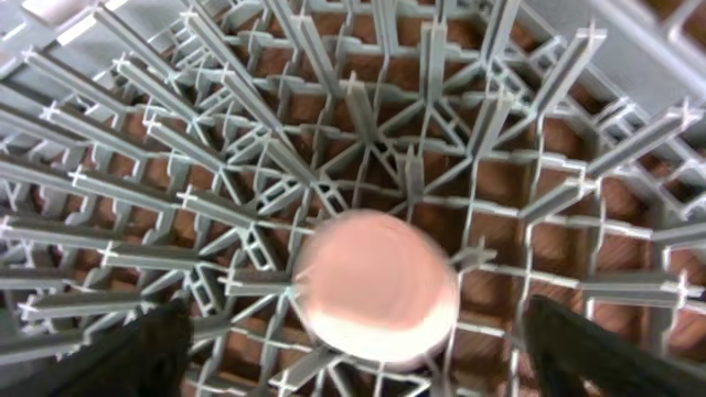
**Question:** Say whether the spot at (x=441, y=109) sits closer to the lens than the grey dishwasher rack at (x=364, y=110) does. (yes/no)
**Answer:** no

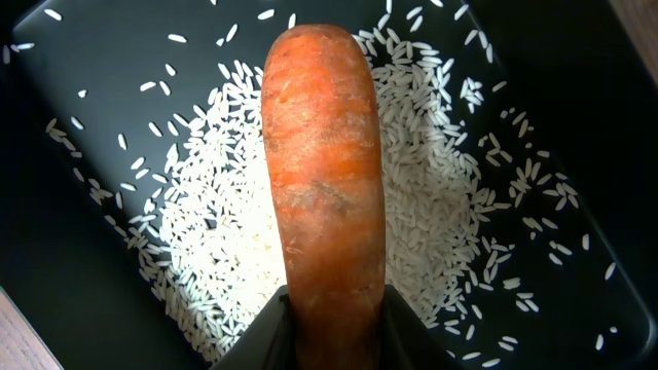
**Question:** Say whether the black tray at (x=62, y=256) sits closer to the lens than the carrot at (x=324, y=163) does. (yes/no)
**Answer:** no

